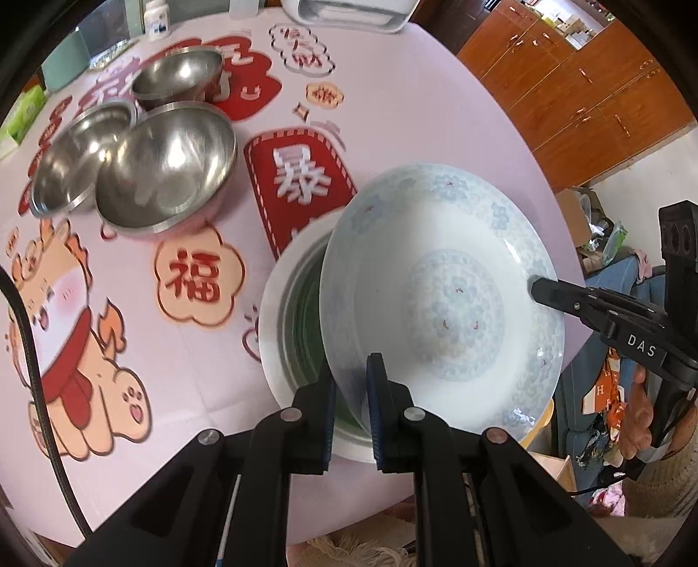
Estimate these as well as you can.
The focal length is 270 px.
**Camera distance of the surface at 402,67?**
338 millimetres

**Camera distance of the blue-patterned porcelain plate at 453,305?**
156 millimetres

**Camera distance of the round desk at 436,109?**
328 millimetres

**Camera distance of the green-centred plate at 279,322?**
193 millimetres

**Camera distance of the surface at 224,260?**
207 millimetres

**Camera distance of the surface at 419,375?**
144 millimetres

